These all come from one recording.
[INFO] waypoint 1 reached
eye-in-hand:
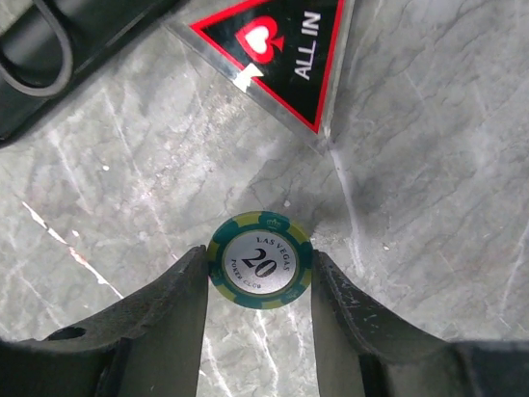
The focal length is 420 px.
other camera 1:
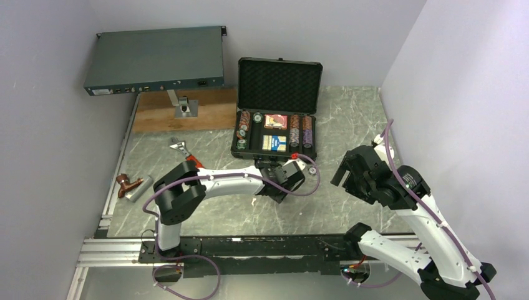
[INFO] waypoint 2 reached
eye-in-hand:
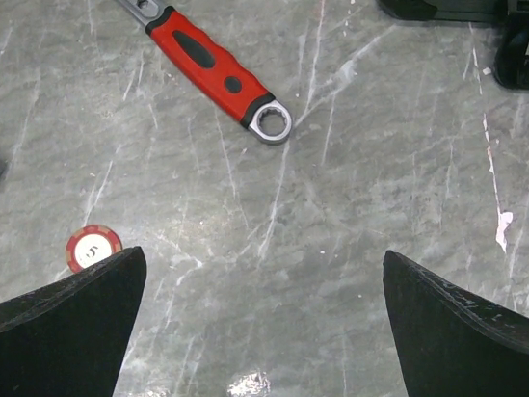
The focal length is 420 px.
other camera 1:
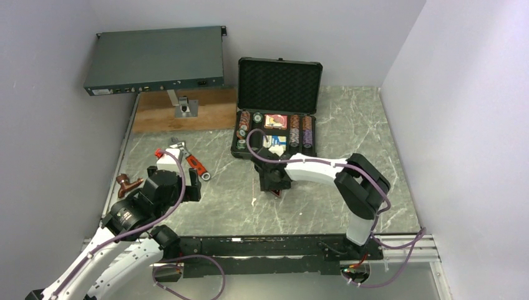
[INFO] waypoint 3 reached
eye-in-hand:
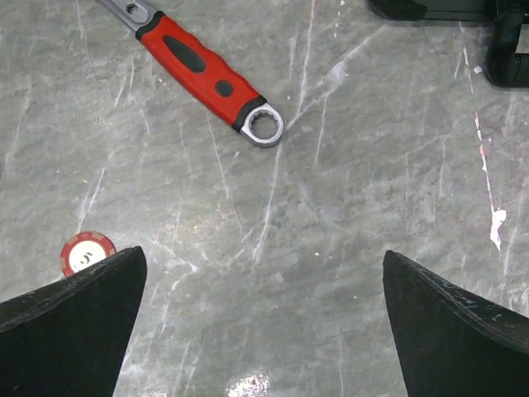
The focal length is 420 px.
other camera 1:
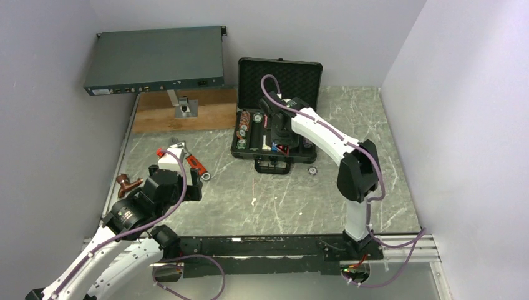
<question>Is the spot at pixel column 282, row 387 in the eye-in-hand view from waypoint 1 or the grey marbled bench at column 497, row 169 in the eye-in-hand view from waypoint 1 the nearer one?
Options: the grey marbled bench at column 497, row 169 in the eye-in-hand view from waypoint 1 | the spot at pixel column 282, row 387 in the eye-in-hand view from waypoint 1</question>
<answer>the grey marbled bench at column 497, row 169 in the eye-in-hand view from waypoint 1</answer>
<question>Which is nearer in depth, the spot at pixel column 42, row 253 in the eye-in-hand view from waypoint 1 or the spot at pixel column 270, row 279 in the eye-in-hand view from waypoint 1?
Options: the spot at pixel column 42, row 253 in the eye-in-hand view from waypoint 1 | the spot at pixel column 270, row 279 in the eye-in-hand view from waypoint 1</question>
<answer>the spot at pixel column 270, row 279 in the eye-in-hand view from waypoint 1</answer>
